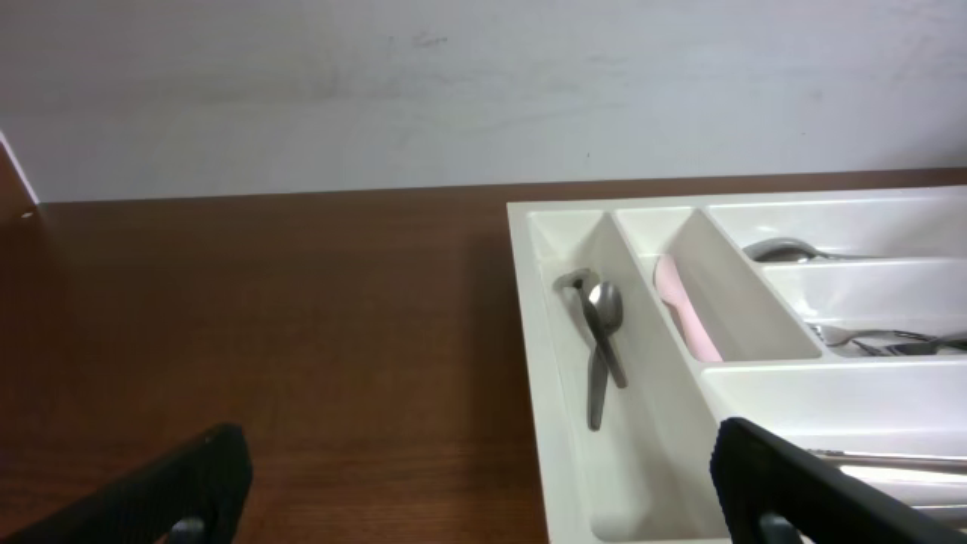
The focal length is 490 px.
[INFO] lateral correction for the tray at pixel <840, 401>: Right
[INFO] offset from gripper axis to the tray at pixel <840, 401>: Right: 20.7 cm, down: 11.9 cm
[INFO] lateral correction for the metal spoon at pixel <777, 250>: Right
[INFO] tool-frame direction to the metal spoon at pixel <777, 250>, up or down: Down
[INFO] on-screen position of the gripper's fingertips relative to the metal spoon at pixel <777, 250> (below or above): Below
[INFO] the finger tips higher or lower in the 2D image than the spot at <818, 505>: Higher
